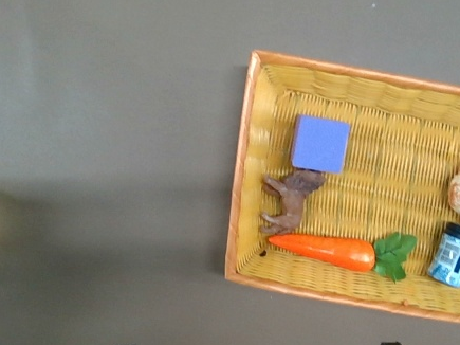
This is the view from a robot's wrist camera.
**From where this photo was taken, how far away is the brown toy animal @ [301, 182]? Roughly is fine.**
Depth: 53 cm.

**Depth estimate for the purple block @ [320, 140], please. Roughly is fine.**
About 49 cm from the camera.

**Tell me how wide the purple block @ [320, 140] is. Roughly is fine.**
Approximately 6 cm.

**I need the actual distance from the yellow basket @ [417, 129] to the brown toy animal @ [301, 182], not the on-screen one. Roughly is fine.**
17 cm or so.

